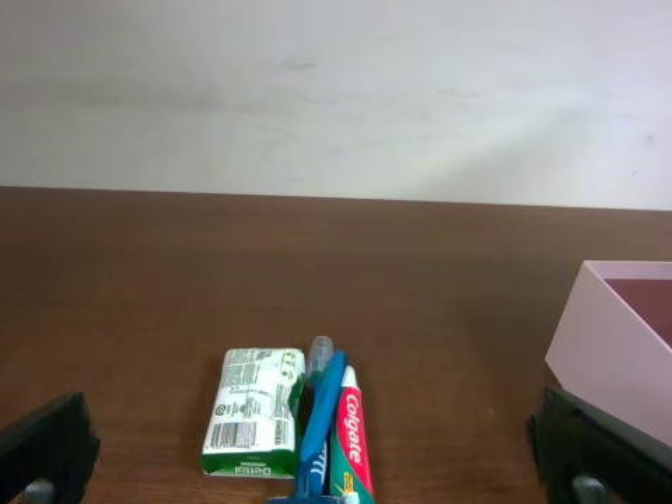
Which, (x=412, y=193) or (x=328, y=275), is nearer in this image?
(x=328, y=275)

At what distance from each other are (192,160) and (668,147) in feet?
2.041

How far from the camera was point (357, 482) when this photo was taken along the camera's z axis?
24.5cm

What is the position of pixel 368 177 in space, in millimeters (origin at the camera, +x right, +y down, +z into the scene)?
(44, -101, 617)

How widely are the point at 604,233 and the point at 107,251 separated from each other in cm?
59.0

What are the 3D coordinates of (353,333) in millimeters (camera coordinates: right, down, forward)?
(14, 69, 383)

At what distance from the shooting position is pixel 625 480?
0.069 meters

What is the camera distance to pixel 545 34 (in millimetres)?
529

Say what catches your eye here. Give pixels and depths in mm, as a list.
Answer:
- toothpaste tube (350, 434): 268 mm
- blue toothbrush (319, 419): 269 mm
- green soap box (249, 412): 263 mm

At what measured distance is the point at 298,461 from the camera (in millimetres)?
250

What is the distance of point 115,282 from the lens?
42.8 cm

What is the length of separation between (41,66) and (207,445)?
0.531m

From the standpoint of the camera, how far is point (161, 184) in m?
0.618

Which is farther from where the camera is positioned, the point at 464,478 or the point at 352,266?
the point at 352,266

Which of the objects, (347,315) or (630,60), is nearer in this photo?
(347,315)

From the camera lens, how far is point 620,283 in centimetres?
32.7

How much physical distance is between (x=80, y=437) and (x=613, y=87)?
65.5 cm

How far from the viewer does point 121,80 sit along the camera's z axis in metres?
0.549
